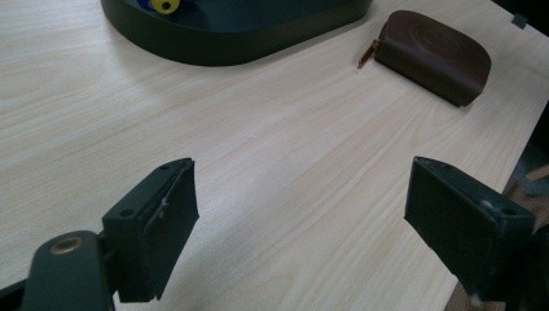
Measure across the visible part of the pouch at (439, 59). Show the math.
Actual span ≈ 10.3 cm
Endpoints: (381, 31), (486, 82)
Span in the image = sqrt((486 - 381)^2 + (82 - 31)^2) = 117 px
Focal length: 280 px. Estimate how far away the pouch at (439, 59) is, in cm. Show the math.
Distance from the camera = focal length * actual span / span in the image = 280 * 10.3 / 117 = 24.6 cm
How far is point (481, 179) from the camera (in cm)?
21.9
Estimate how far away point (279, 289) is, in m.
0.139
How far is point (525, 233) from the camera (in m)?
0.062
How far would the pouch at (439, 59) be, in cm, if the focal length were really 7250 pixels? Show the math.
Distance from the camera = focal length * actual span / span in the image = 7250 * 10.3 / 117 = 638.2 cm
